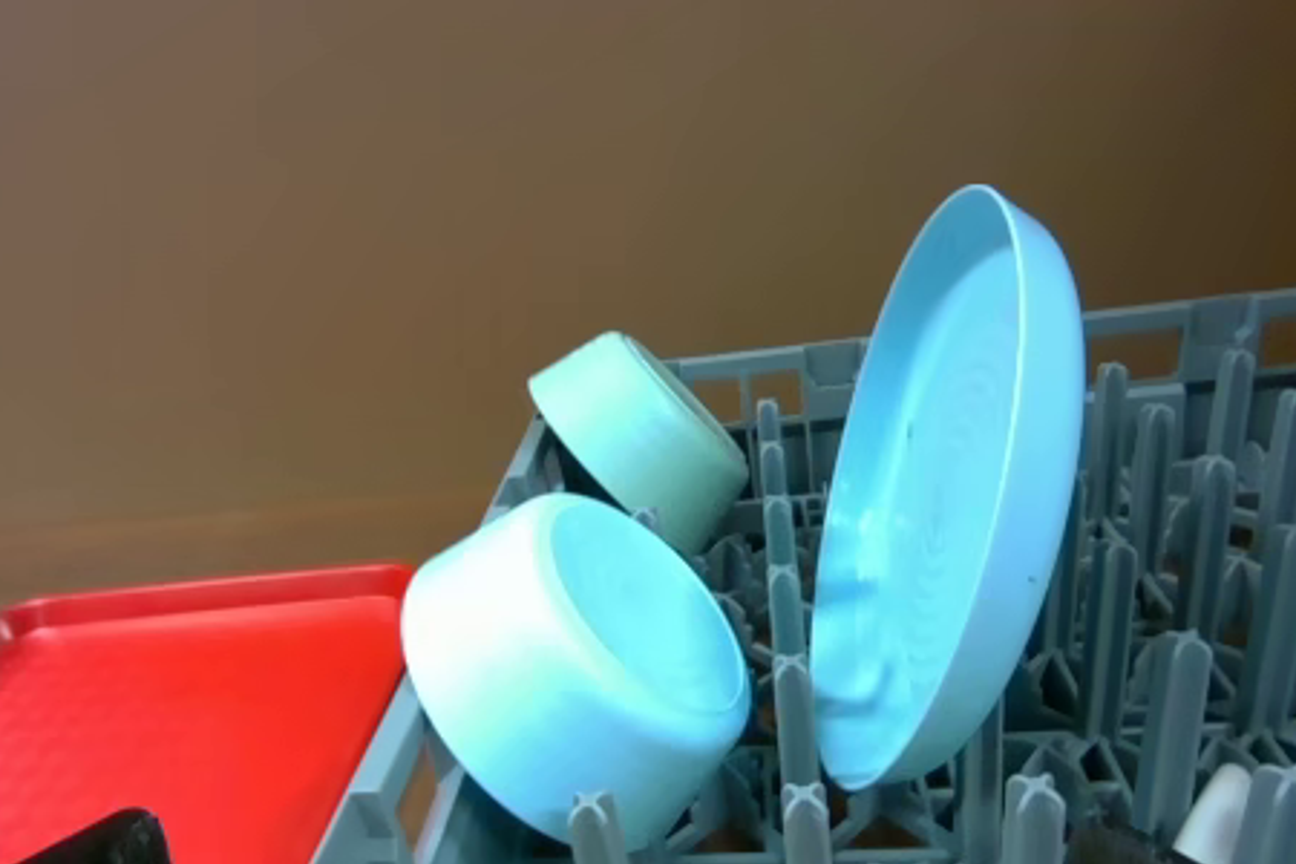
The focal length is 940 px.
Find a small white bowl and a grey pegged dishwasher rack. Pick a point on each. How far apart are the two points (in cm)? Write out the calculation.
Small white bowl: pixel (577, 663), depth ≈ 25.0 cm
Grey pegged dishwasher rack: pixel (1294, 629), depth ≈ 30.0 cm
Gap across the image ≈ 23.1 cm
Depth gap = 30.0 - 25.0 = 5.0 cm
Total distance = sqrt(gap across the image^2 + depth gap^2) = sqrt(23.1^2 + 5.0^2) = 23.6 cm
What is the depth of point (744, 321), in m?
0.577
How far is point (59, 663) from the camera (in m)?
0.512
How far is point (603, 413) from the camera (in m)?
0.402
